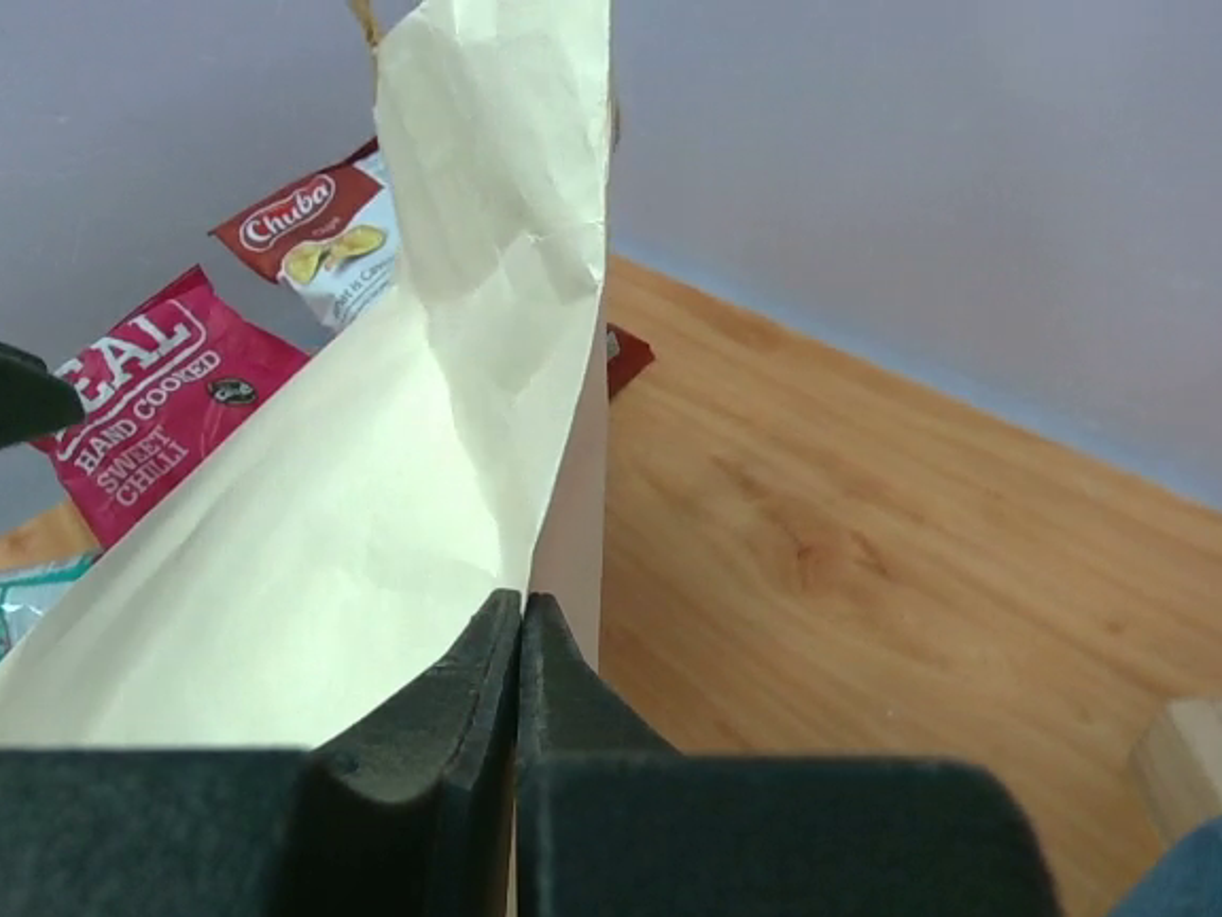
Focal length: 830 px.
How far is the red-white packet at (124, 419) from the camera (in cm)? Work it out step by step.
Actual span ~ 15.3 cm
Opposite edges: (60, 481), (237, 313)
Span in the image = sqrt((237 - 60)**2 + (481 - 313)**2) = 244 px
Distance = focal length * actual span / span in the image = 830 * 15.3 / 244 = 52.0 cm
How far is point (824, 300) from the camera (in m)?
0.564
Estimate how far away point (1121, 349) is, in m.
0.419
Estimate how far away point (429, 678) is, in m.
0.101
